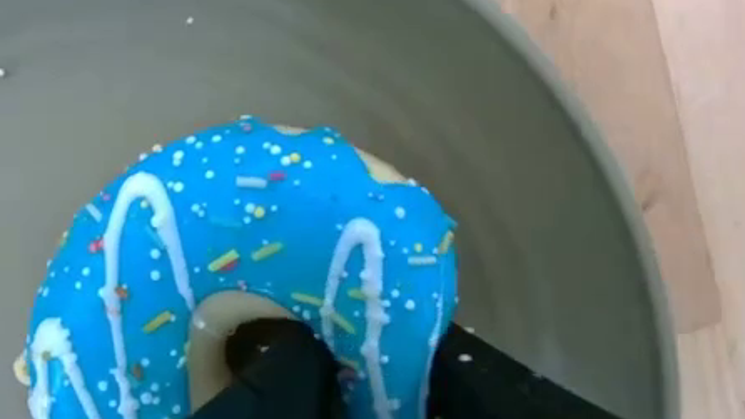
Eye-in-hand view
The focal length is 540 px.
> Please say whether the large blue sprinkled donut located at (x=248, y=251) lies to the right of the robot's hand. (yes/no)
No
